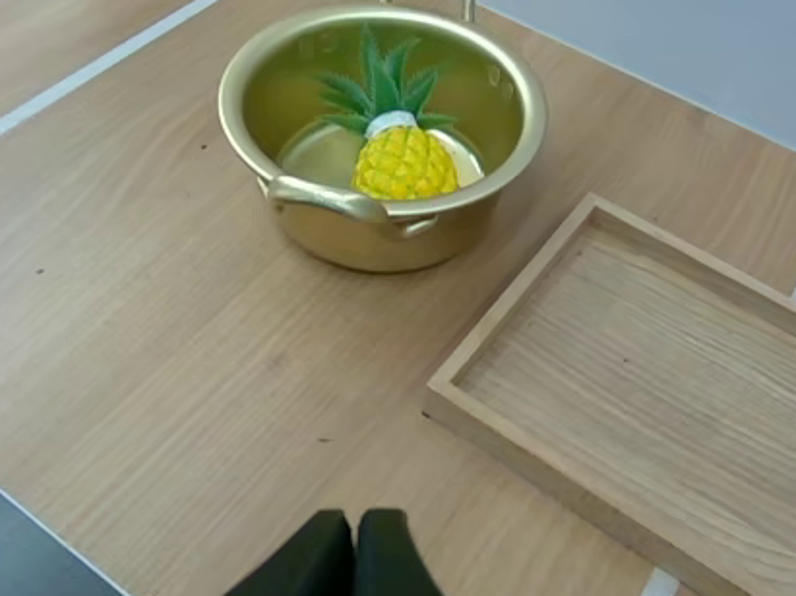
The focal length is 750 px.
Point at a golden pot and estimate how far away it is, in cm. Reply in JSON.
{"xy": [380, 240], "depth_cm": 36.3}
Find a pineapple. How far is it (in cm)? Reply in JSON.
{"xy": [407, 161], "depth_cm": 37.5}
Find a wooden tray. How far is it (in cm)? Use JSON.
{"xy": [485, 374], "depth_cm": 36.4}
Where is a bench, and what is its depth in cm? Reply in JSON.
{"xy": [109, 351], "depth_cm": 36.3}
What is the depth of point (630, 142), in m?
0.483
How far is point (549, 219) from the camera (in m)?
0.438
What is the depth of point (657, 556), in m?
0.321
